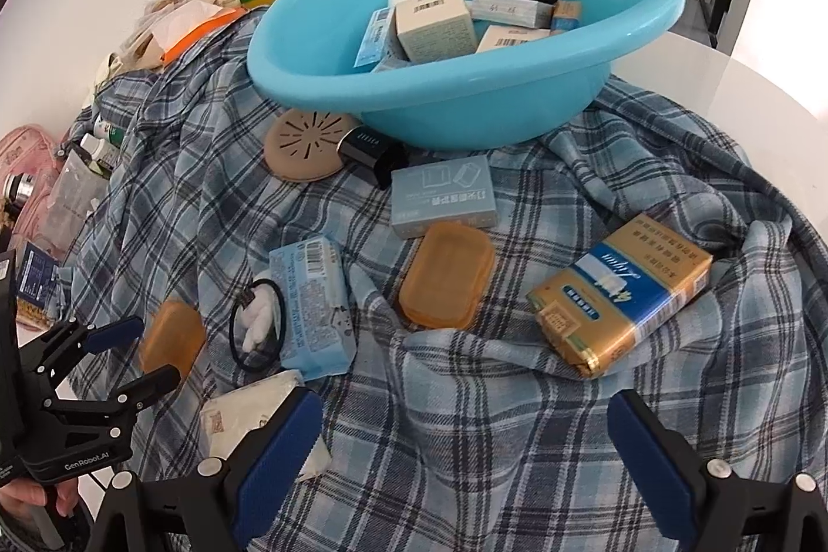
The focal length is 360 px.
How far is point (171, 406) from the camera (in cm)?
19.3
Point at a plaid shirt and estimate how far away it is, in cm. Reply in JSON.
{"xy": [478, 517], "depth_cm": 13.5}
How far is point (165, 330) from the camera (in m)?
0.187
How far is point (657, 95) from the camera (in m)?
0.233
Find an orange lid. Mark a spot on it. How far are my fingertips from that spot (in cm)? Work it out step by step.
Where the fingertips would meet: at (464, 388), depth: about 12.9 cm
Orange lid: at (448, 275), depth: about 19.0 cm
Forward = object depth - fingertip depth = 19.0 - 12.9 = 6.1 cm
Right of the fingertips: about -0.8 cm
Down from the fingertips: about -4.4 cm
Total distance = sqrt(forward^2 + right^2 + down^2) = sqrt(6.1^2 + (-0.8)^2 + (-4.4)^2) = 7.6 cm
